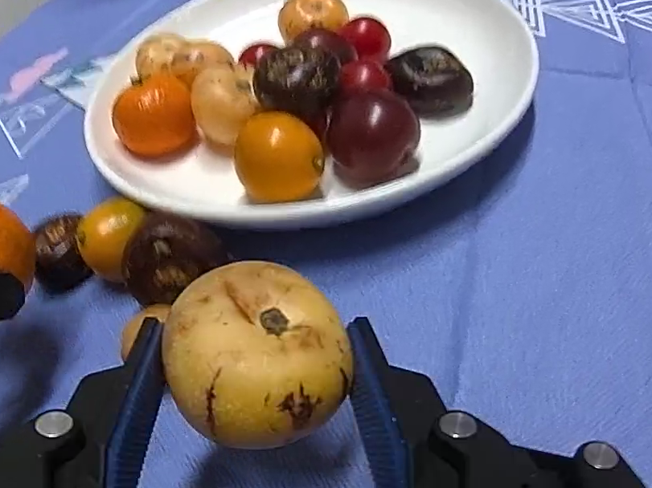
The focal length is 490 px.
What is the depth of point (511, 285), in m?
0.17
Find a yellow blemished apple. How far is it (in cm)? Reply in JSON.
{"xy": [258, 353], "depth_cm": 9.6}
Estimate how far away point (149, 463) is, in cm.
15.7
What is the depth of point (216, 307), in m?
0.11
